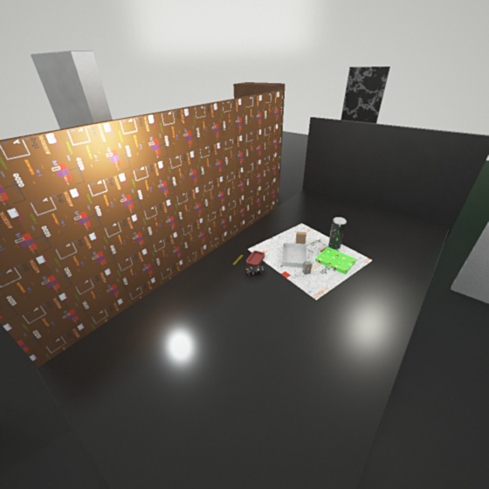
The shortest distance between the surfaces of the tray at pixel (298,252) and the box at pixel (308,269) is 1.8cm.
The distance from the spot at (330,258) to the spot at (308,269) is 12.5cm.
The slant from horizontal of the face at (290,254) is 0 degrees.
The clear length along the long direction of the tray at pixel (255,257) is 7.4cm.
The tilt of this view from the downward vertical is 55 degrees.
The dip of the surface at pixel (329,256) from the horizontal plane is 0 degrees.
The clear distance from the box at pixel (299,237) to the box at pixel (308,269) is 16.8cm.
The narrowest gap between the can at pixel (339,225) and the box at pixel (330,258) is 1.5cm.
